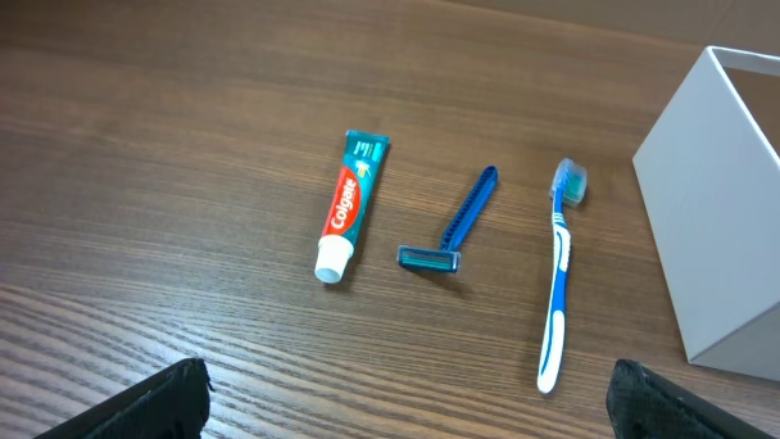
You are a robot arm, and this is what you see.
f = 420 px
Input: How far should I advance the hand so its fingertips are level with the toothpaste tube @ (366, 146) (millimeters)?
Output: 246 millimeters
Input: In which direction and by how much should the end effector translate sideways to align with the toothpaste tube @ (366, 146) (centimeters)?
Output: 3.5 centimeters to the left
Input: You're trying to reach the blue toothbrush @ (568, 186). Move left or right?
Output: right
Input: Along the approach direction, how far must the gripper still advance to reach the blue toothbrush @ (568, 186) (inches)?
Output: 8.9 inches
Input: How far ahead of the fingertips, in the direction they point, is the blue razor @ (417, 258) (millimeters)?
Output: 156 millimeters
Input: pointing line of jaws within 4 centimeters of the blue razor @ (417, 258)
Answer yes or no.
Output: no
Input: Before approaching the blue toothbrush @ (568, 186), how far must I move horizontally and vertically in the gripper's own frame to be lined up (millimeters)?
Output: 118 millimeters to the right, 35 millimeters down
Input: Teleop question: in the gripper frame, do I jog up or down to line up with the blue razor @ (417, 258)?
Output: down
